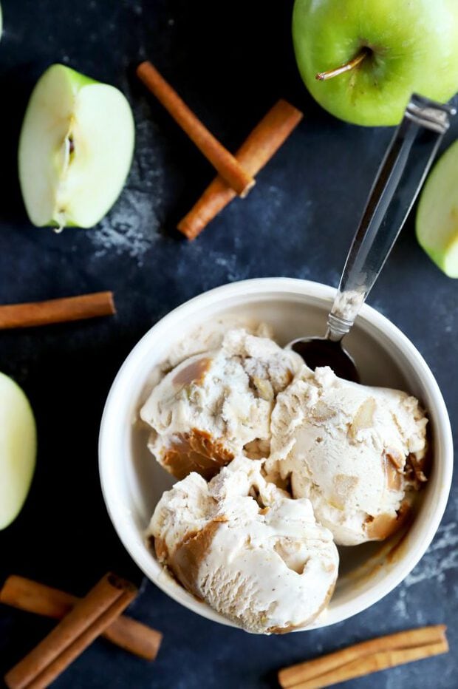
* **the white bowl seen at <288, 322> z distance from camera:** 505 millimetres.
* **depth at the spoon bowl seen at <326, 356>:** 493 millimetres.
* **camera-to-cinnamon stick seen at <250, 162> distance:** 513 millimetres.
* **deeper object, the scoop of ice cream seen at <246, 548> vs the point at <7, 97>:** The point at <7, 97>.
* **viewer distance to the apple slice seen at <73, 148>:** 500 millimetres.
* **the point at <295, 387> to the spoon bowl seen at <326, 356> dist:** 31 millimetres.
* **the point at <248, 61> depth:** 520 millimetres.
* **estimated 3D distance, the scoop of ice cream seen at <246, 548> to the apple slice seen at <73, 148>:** 189 millimetres.
